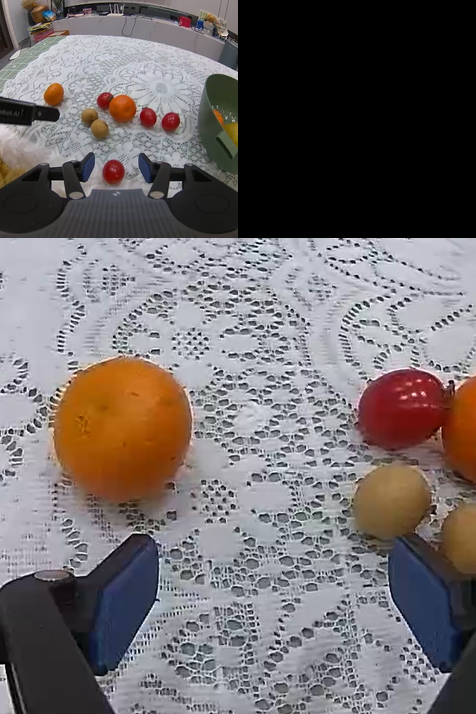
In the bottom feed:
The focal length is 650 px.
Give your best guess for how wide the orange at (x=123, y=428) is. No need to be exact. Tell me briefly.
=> Approximately 2 in.
